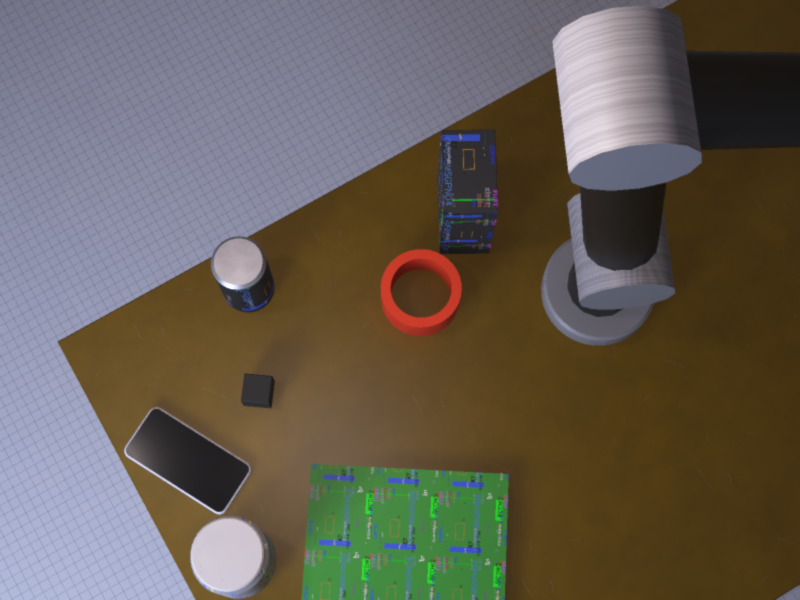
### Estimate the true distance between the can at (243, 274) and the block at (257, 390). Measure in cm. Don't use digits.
Fifteen centimetres.

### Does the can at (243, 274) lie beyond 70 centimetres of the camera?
Yep.

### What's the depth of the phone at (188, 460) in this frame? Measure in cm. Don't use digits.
One hundred sixty-six centimetres.

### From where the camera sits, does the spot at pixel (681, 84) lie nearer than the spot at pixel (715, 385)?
Yep.

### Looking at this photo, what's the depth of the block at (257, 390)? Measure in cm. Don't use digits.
One hundred sixty-five centimetres.

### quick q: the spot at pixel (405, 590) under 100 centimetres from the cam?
Nope.

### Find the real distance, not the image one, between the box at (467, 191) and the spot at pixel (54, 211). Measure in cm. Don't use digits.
One hundred thirteen centimetres.

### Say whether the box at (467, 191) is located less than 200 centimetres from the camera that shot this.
Yep.

